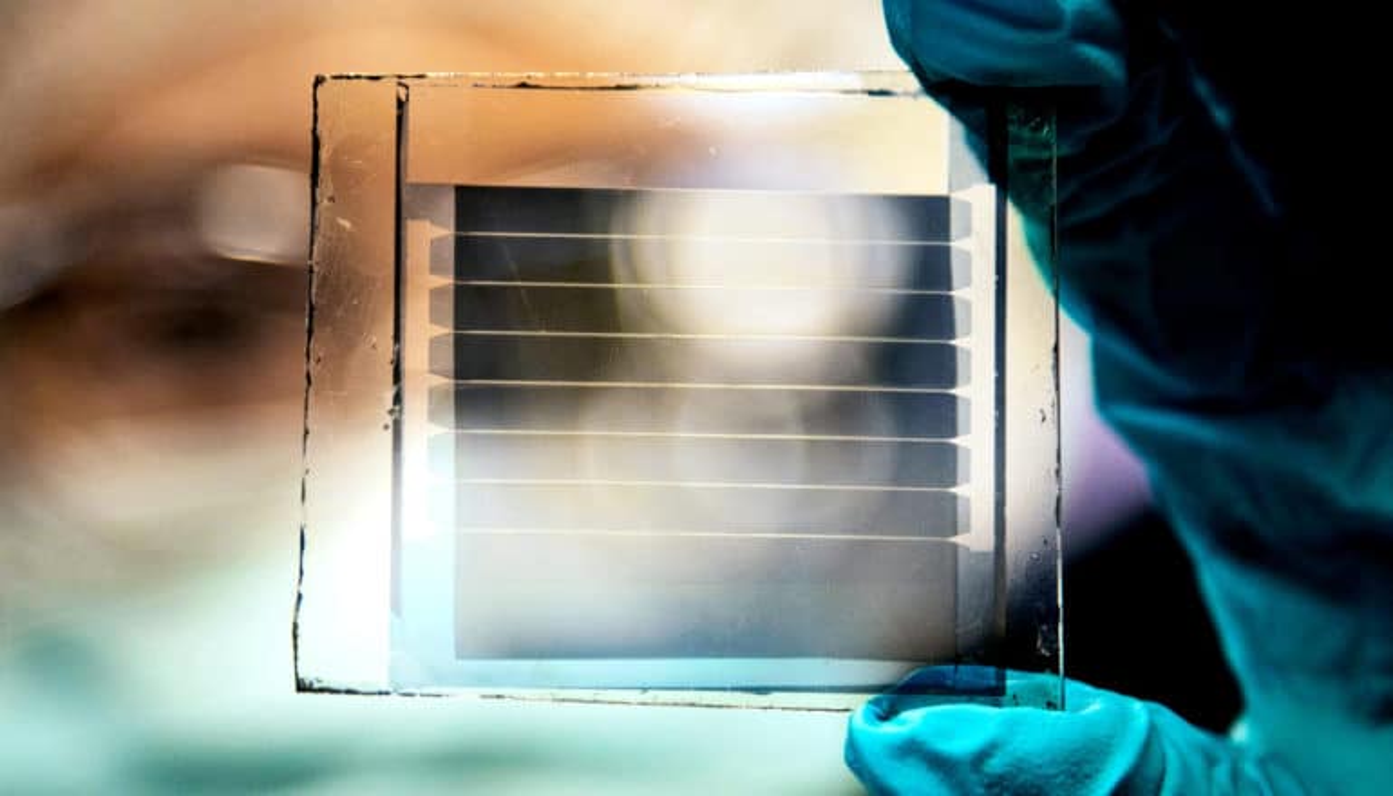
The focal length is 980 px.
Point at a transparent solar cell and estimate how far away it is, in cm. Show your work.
Pixel: (672, 393)
Edge pixels: (308, 366), (1051, 420)
Size in the image = √((1051 - 308)² + (420 - 366)²) = 745 px
Actual size ≈ 7.4 cm
Depth = focal length · actual size / size in the image = 980 · 7.4 / 745 = 9.7 cm
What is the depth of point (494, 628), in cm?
9.7
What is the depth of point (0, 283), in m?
0.135
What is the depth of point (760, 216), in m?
0.098
